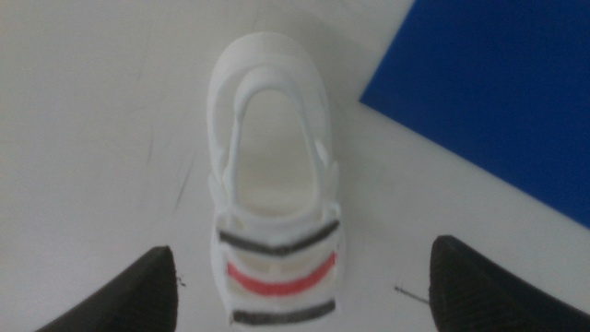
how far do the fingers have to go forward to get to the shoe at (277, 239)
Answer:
41 mm
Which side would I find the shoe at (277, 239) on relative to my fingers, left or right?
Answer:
left
